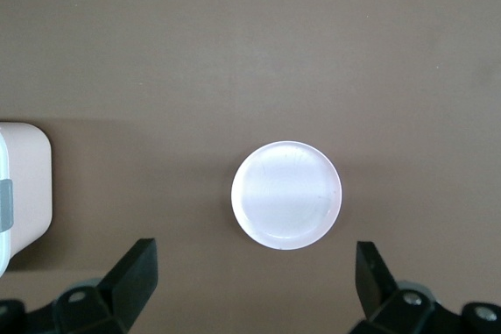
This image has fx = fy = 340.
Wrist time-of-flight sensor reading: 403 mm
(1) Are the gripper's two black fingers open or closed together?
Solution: Open, spread apart
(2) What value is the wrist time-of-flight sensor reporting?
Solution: 403 mm
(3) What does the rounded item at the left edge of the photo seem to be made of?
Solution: It seems to be made of plastic.
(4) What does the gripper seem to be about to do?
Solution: Pick up the round white object
(5) Forward distance along the tool axis, fingertips to the spot at pixel (x=286, y=195)? Measure in meters.
Solution: approx. 0.411 meters
(6) For alignment with the spot at pixel (x=286, y=195), is a left correction of the hand required? Return a boolean.
Solution: false
